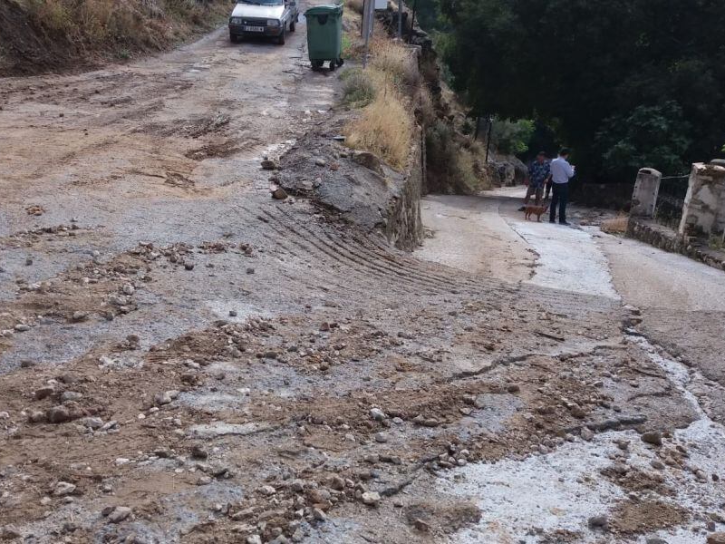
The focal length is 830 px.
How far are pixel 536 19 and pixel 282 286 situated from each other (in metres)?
21.5

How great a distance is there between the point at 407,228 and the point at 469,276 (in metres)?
3.15

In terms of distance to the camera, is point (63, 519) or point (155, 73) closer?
point (63, 519)

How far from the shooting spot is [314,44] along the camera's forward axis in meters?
19.7

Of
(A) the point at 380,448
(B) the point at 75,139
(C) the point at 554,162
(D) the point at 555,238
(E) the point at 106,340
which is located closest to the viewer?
(A) the point at 380,448

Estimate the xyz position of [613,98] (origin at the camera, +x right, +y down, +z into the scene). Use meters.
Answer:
(7.73, -5.34, 26.10)

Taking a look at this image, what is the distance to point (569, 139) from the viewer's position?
29.3m

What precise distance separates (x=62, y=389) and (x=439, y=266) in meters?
5.82

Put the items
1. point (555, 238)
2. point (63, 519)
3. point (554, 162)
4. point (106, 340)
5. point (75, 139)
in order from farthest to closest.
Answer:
point (554, 162), point (555, 238), point (75, 139), point (106, 340), point (63, 519)

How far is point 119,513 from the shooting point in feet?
12.1

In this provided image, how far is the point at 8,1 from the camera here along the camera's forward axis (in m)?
17.7

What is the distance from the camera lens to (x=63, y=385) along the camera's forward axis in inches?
188

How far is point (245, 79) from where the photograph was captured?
1827 cm

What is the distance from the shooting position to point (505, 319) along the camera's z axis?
7134 millimetres

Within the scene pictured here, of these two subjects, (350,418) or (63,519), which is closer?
(63,519)

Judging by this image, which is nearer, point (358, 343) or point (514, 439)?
point (514, 439)

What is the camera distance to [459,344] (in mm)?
6317

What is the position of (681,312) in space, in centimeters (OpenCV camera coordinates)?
(295, 37, 788)

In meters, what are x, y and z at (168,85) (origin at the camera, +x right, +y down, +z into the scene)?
(-3.96, -3.79, 16.83)

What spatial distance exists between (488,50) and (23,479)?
26087 mm

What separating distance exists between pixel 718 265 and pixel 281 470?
9681mm

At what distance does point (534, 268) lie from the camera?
438 inches

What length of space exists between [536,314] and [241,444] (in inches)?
148
